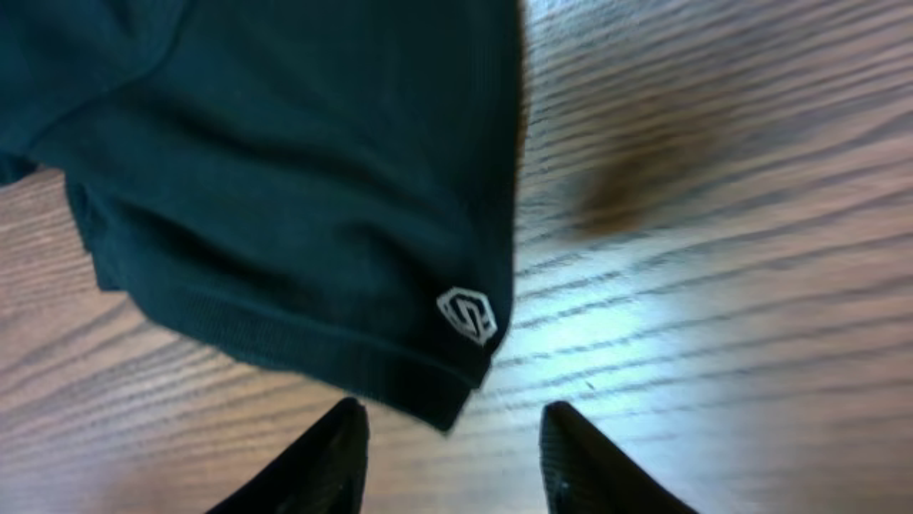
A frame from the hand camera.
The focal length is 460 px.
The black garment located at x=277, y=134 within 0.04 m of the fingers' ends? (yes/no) No.
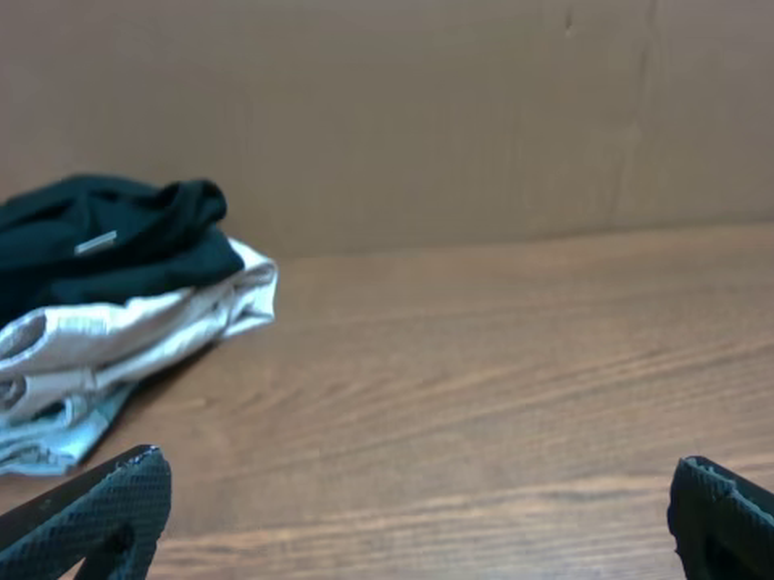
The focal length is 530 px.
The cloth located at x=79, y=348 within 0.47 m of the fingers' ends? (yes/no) Yes.
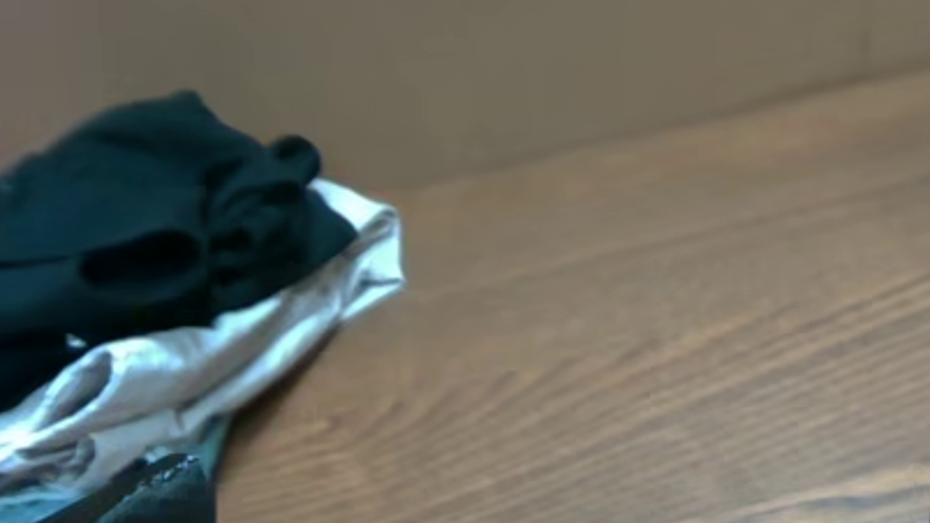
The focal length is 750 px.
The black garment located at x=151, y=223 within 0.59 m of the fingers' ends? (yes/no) Yes.
